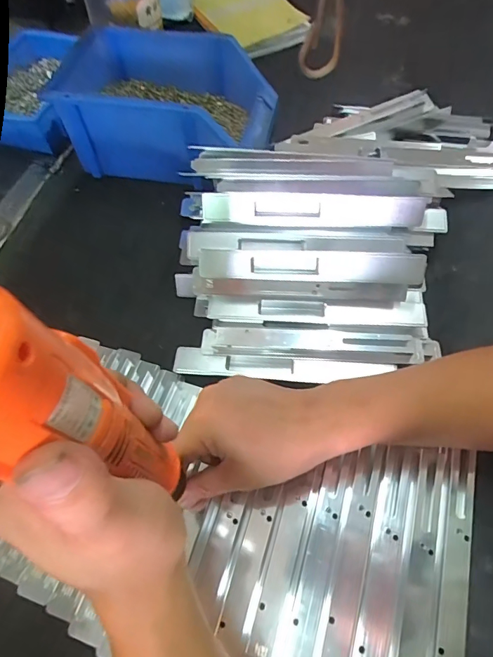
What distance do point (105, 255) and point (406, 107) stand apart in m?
0.39

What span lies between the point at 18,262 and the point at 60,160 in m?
0.17

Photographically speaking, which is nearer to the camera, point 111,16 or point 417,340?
point 417,340

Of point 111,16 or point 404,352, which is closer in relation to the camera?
point 404,352

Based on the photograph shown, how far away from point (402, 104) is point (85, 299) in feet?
1.41

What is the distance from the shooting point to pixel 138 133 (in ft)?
1.57

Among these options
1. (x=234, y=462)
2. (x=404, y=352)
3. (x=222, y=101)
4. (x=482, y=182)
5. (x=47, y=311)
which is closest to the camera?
(x=234, y=462)

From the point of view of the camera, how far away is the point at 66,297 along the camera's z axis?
0.46 meters

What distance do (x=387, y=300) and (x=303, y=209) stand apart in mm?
119

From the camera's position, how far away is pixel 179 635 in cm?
19.7

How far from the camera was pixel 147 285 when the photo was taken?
469 mm

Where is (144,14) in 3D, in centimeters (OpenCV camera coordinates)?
(-14.1, -43.5, 58.5)

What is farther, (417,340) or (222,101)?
(222,101)

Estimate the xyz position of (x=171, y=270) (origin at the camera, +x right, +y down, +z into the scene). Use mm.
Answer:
(-85, -65, 477)

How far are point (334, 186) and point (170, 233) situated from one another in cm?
20.6

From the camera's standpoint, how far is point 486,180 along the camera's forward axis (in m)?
0.50

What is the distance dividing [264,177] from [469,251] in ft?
0.81

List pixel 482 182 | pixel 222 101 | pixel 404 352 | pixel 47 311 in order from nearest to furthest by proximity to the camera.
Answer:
pixel 404 352, pixel 47 311, pixel 482 182, pixel 222 101

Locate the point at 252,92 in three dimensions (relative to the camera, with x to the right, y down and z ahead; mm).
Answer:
(8, -305, 546)

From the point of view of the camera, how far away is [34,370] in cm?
11.3

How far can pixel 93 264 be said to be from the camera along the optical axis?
0.48 metres

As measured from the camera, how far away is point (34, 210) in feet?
1.73

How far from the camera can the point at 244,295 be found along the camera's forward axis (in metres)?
0.41
